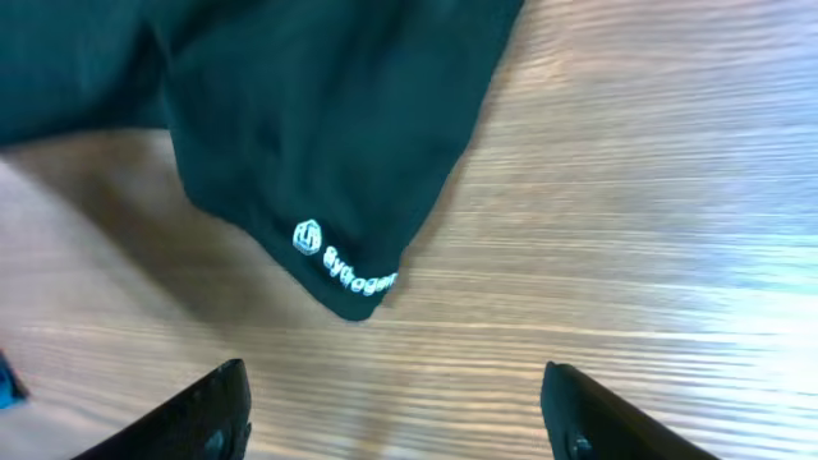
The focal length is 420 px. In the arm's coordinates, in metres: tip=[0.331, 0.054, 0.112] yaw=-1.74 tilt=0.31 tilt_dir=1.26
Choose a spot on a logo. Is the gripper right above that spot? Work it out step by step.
Logo: pixel (308, 229)
Going straight down, the gripper lands at: (482, 209)
Gap right in the image ~ -0.095 m
Gap up in the image ~ -0.020 m
Image right, in the arm's axes = (cos(yaw), sin(yaw)) = (cos(-1.74), sin(-1.74)) = (-0.168, -0.986)
Image up, in the arm's axes = (-sin(yaw), cos(yaw)) = (0.986, -0.168)
Move = gap right * image right + gap up * image up = -0.095 * (-0.168, -0.986) + (-0.020) * (0.986, -0.168) = (-0.004, 0.097) m
Target = tip + move = (0.331, 0.054) + (-0.004, 0.097) = (0.327, 0.151) m
Length of the move = sqrt((-0.004)**2 + 0.097**2) = 0.097 m
Lined up (within 0.02 m)? 0.097 >= 0.02, so no
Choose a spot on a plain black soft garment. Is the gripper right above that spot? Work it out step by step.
Plain black soft garment: pixel (313, 95)
Going straight down, the gripper lands at: (482, 209)
Gap right in the image ~ -0.090 m
Gap up in the image ~ 0.052 m
Image right, in the arm's axes = (cos(yaw), sin(yaw)) = (cos(-1.74), sin(-1.74)) = (-0.168, -0.986)
Image up, in the arm's axes = (-sin(yaw), cos(yaw)) = (0.986, -0.168)
Move = gap right * image right + gap up * image up = -0.090 * (-0.168, -0.986) + 0.052 * (0.986, -0.168) = (0.066, 0.080) m
Target = tip + move = (0.331, 0.054) + (0.066, 0.080) = (0.397, 0.134) m
Length of the move = sqrt(0.066**2 + 0.080**2) = 0.104 m
Lined up (within 0.02 m)? 0.104 >= 0.02, so no
